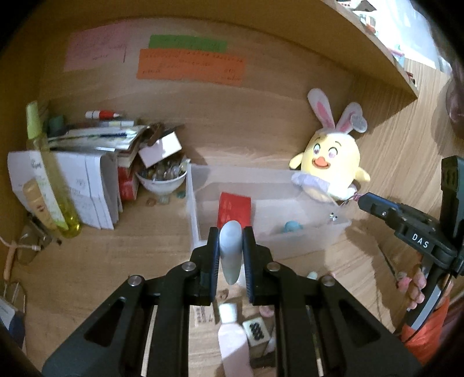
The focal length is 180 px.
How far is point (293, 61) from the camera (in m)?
0.309
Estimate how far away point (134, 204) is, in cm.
30.0
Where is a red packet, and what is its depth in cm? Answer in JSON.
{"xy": [234, 207], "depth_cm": 30.6}
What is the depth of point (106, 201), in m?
0.212
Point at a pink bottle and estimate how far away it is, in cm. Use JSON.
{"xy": [232, 335], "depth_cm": 14.9}
